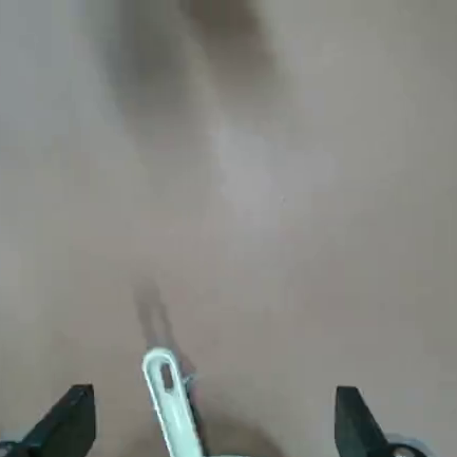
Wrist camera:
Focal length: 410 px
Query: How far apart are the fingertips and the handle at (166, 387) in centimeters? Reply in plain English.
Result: Around 32.1 cm to the handle at (166, 387).
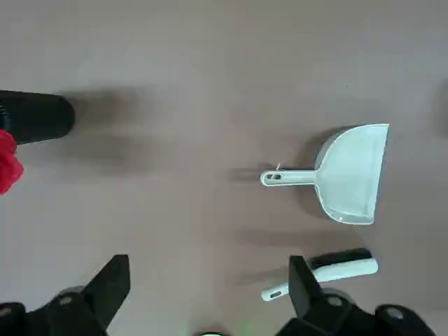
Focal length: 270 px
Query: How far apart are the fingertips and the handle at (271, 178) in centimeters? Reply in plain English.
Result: Around 44.3 cm to the handle at (271, 178).
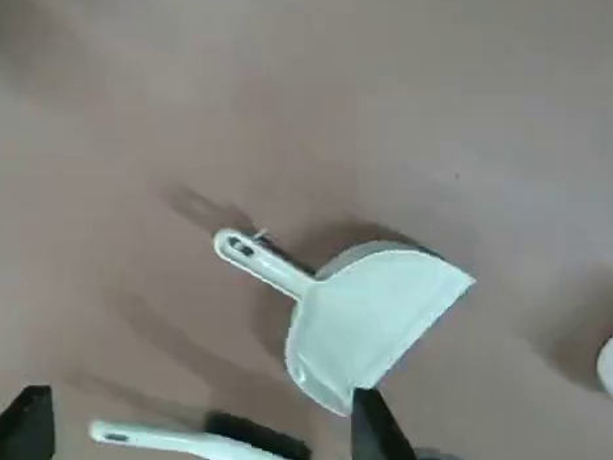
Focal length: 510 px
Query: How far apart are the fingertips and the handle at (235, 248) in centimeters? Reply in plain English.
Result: Around 38.9 cm to the handle at (235, 248).
